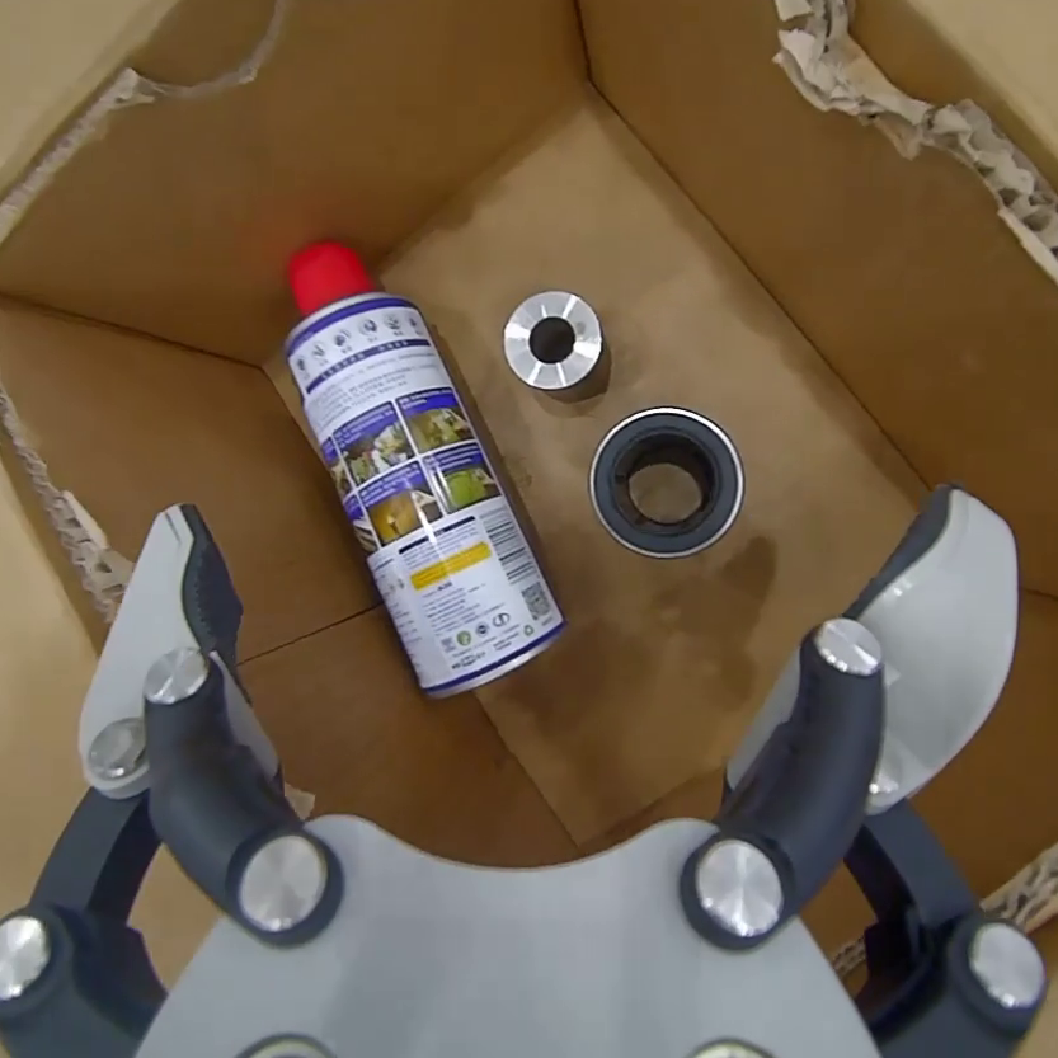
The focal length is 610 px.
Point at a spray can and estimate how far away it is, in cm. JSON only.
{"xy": [421, 482], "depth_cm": 23.0}
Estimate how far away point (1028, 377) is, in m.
0.142
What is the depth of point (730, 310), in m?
0.267
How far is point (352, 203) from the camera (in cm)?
25.5
